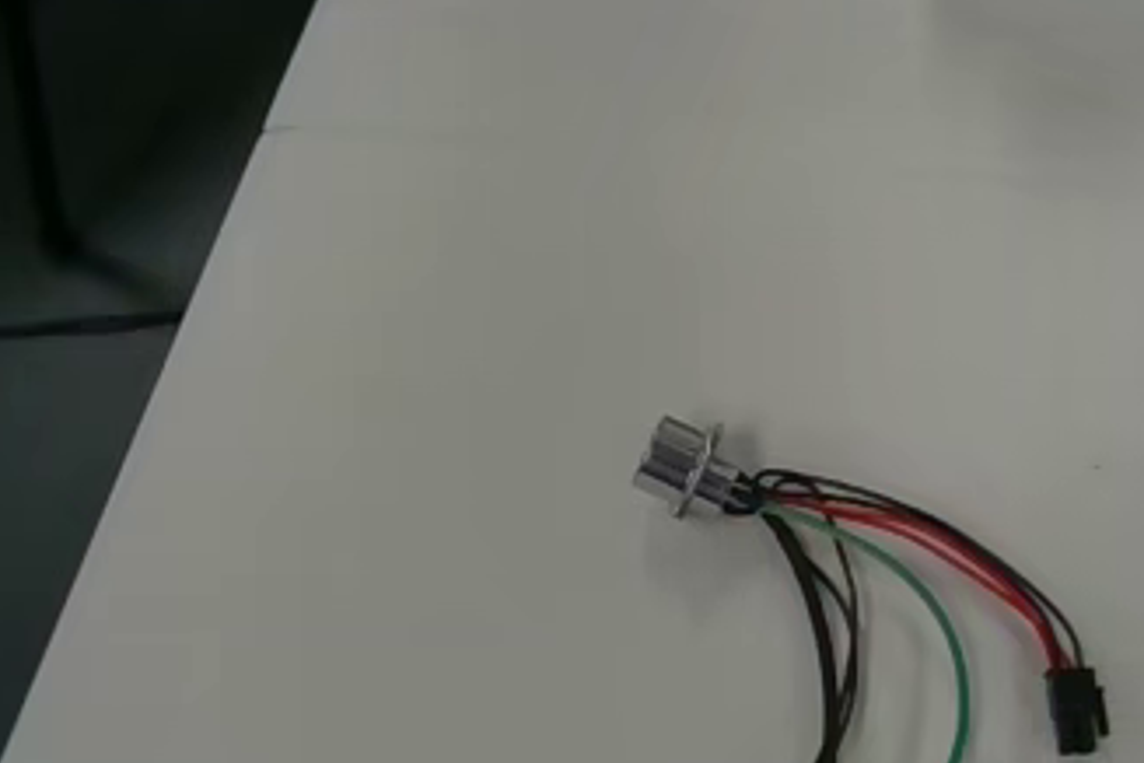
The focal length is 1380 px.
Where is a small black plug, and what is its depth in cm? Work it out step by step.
Location: (1075, 708)
Opposite edges: (1072, 665), (1085, 755)
Apparent span = sqrt((1085 - 1072)^2 + (755 - 665)^2) = 91 px
Physical span ≈ 2.7 cm
Distance = focal length * physical span / apparent span = 1380 * 2.7 / 91 = 40.9 cm
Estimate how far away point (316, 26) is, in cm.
61.0
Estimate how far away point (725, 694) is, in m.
0.443
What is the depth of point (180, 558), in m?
0.493
